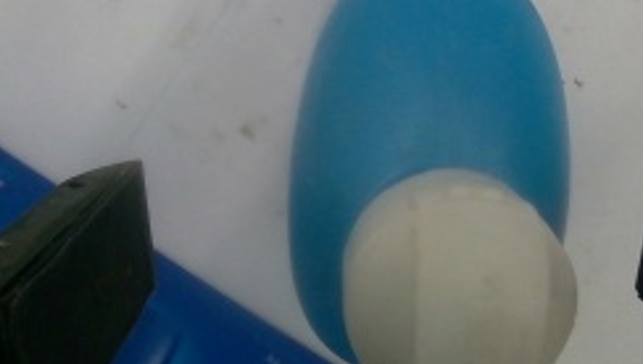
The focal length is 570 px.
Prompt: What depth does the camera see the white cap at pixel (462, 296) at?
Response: 2.9 inches

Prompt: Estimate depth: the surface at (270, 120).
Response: 10.7 inches

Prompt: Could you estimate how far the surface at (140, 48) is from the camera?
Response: 10.3 inches

